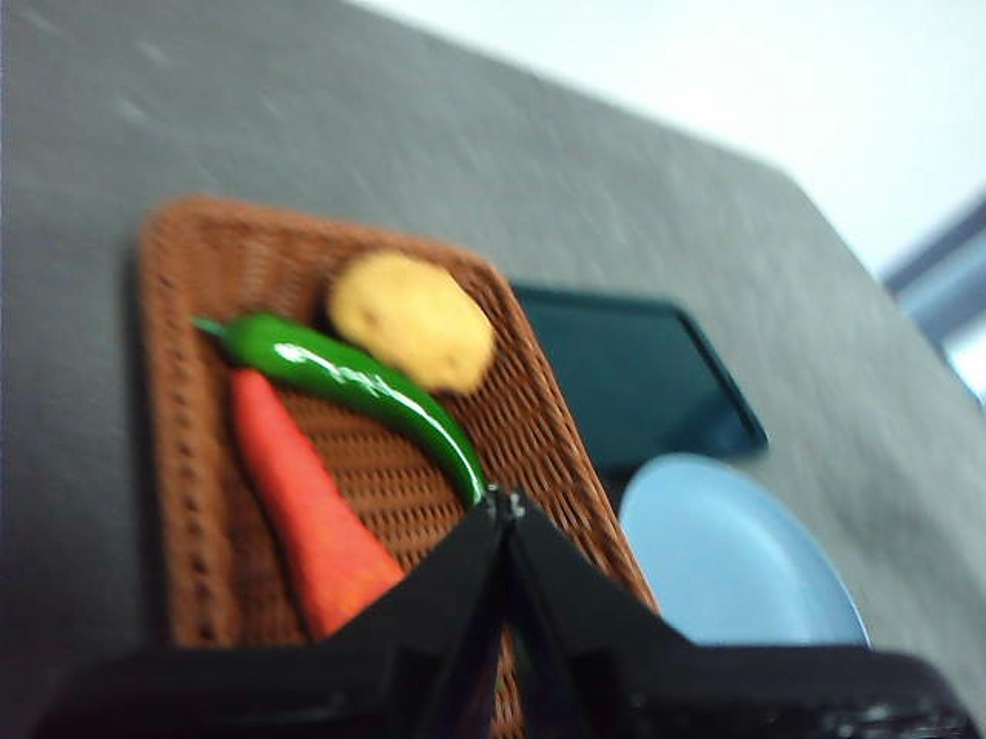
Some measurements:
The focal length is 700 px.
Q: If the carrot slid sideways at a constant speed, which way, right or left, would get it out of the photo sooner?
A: left
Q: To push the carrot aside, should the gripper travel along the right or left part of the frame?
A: left
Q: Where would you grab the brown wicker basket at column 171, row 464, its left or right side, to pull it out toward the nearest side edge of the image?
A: left
